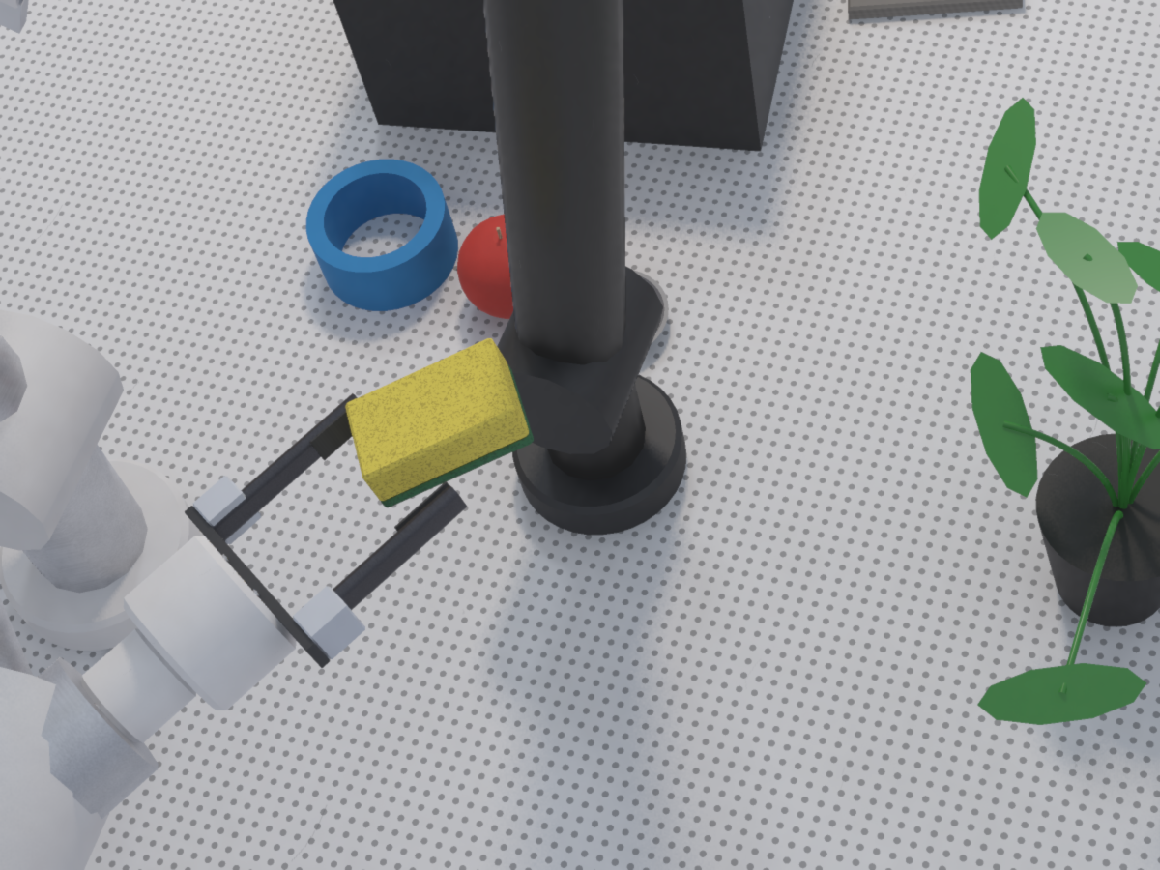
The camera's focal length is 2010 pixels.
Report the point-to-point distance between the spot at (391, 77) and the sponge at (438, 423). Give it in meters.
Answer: Around 0.51 m, point to point.
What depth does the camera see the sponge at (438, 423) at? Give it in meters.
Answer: Estimated at 1.06 m.
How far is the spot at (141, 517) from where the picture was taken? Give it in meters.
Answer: The spot at (141, 517) sits about 1.34 m away.
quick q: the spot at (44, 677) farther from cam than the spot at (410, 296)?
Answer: No
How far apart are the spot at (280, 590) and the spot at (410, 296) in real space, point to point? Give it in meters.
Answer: About 0.24 m, straight-line.
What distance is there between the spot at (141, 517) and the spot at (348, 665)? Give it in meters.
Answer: approx 0.17 m
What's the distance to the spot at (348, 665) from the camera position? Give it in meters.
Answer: Roughly 1.31 m from the viewpoint.
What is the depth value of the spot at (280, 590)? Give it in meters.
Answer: Looks like 1.35 m.
